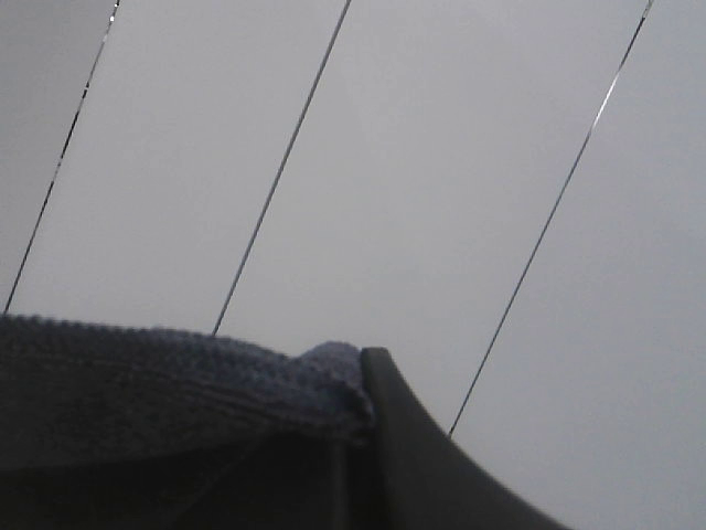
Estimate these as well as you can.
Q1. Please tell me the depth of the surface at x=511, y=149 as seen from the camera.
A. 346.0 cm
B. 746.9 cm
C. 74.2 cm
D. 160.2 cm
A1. C.

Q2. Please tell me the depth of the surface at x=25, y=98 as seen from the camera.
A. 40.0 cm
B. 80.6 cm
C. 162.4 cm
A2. B.

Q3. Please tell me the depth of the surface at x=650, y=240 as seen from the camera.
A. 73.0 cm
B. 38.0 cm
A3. A.

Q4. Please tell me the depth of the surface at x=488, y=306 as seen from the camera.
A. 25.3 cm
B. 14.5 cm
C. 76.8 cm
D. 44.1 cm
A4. C.

